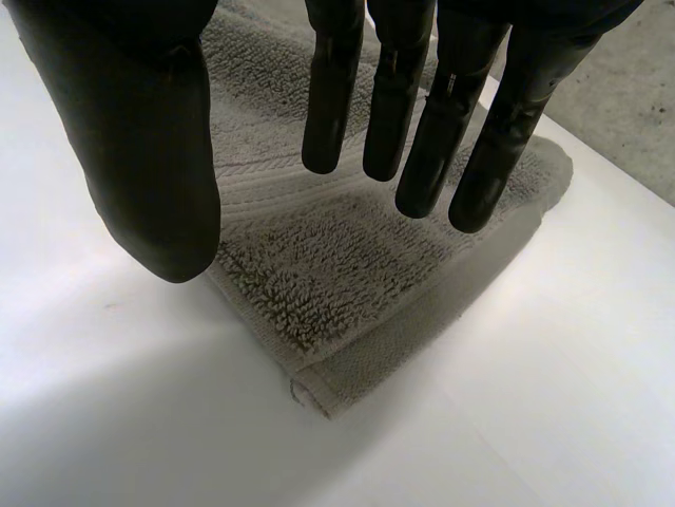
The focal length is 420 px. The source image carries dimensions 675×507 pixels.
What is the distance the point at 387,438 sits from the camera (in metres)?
0.232

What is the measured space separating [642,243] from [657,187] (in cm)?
14.1

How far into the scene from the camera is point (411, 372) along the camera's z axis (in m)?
0.261

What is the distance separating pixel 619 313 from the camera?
355 millimetres

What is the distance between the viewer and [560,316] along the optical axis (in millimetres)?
332

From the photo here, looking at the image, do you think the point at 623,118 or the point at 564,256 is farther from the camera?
the point at 623,118

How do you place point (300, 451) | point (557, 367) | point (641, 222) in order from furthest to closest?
point (641, 222) > point (557, 367) > point (300, 451)

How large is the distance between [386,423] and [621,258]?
318mm

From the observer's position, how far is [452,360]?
0.911 ft

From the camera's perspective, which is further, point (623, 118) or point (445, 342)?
point (623, 118)

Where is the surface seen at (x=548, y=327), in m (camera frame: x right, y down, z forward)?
(0.167, 0.061, 0.321)

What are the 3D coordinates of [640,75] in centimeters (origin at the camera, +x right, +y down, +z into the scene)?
(38.0, -21.6, 50.9)

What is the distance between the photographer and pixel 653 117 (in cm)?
51.1

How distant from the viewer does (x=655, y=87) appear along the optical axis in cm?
50.2

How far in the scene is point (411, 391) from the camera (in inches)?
10.00

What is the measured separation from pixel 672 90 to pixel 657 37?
6.5 cm

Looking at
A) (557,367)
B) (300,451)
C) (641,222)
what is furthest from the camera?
(641,222)

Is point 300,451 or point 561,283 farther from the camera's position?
point 561,283

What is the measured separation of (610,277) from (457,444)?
0.811ft

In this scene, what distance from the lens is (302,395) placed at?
230mm

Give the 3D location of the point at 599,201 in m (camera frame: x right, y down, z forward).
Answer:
(0.298, -0.055, 0.461)

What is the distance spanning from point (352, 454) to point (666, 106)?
1.837ft

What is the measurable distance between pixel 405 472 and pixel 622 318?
25.2 cm
